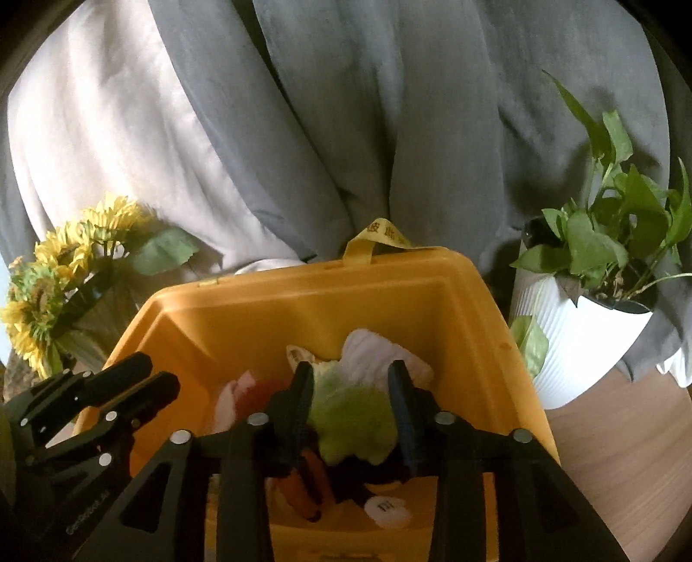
1. What's the camera's distance to the surface at (555, 179)?
20.5 centimetres
2. camera to the surface at (277, 273) distance pls
20.2 centimetres
3. Determine whether the surface at (473, 361) is positioned at a distance of less than 5.4 centimetres from the camera. Reply YES or NO.
NO
4. Give an estimate of the distance between the surface at (277, 273) and the surface at (234, 298).
4.3 centimetres
